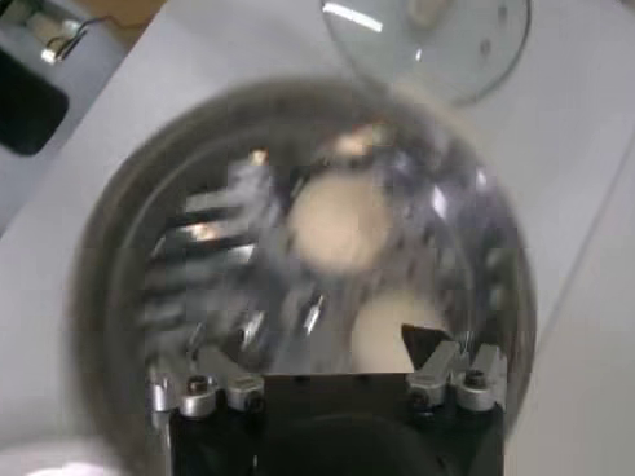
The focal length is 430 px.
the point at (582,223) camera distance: 56 centimetres
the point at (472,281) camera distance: 33 centimetres
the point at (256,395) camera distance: 15 centimetres
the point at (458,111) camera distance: 54 centimetres
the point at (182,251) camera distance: 33 centimetres
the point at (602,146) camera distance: 58 centimetres
